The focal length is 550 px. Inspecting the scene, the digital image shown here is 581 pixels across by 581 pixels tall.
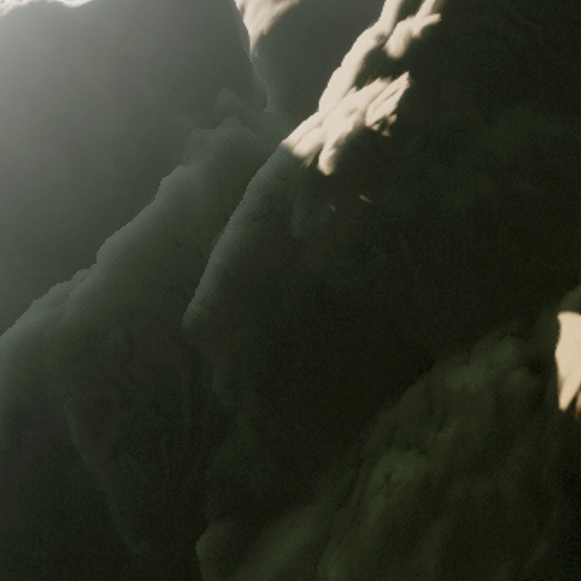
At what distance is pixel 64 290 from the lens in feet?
95.6

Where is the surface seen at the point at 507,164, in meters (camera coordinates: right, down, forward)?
(7.43, -4.44, 19.29)

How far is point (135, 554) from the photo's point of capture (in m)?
26.9

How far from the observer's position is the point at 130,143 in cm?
4230

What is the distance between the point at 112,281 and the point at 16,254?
16.1 m

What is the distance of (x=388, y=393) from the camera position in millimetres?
22083

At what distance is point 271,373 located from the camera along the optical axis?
2294 centimetres

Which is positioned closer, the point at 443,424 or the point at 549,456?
the point at 549,456

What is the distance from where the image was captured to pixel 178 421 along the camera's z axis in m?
25.1

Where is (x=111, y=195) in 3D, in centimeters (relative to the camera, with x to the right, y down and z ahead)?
(-1400, -746, 4129)

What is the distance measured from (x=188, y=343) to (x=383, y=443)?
33.8ft

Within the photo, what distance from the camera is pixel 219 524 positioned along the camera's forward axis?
23.9 metres

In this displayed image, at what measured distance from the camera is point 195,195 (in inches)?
1249

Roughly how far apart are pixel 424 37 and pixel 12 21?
35685 millimetres

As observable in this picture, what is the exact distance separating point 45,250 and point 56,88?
40.2ft

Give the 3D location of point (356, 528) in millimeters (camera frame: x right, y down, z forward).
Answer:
(1970, 7387, 18589)

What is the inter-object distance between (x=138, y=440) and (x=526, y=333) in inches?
623

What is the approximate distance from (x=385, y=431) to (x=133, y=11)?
4081 centimetres

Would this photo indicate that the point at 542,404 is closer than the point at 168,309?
Yes

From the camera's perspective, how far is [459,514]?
1571 centimetres

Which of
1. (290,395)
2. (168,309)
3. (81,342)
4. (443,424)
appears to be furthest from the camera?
(168,309)

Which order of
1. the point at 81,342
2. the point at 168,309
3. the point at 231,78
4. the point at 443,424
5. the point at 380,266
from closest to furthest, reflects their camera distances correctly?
the point at 443,424 → the point at 380,266 → the point at 81,342 → the point at 168,309 → the point at 231,78

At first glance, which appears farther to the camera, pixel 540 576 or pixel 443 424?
pixel 443 424
